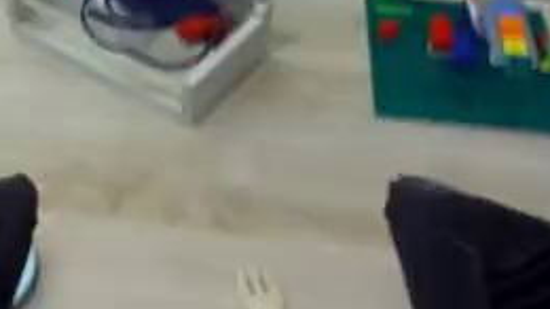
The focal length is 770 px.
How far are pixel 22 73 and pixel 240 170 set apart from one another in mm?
191

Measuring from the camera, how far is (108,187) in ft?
1.723

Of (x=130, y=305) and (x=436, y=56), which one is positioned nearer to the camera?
(x=130, y=305)

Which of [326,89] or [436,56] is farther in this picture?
[436,56]

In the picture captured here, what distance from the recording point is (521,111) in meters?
0.635

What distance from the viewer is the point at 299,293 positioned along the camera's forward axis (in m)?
0.491

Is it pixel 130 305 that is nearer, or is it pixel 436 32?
pixel 130 305

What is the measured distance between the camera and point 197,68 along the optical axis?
56.2 centimetres

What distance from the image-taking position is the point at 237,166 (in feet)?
1.823

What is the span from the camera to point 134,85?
23.08 inches

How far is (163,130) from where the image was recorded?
22.43 inches

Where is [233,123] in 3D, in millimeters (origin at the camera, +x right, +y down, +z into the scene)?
(-32, -23, 583)

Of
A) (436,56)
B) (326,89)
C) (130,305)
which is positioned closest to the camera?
(130,305)

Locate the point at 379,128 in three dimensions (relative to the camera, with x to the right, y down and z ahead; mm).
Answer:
(79, -21, 602)

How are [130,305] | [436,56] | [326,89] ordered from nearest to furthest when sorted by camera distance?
[130,305] → [326,89] → [436,56]

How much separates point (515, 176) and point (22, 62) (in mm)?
386

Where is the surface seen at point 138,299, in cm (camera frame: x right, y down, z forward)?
(-8.4, 8.9, 47.0)

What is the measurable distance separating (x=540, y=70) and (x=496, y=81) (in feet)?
0.147

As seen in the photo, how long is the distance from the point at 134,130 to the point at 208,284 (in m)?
0.142

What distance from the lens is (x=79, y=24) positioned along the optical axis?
619mm

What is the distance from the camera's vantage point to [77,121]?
0.562 m

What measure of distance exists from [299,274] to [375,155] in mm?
125

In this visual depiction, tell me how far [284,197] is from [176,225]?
0.260 feet
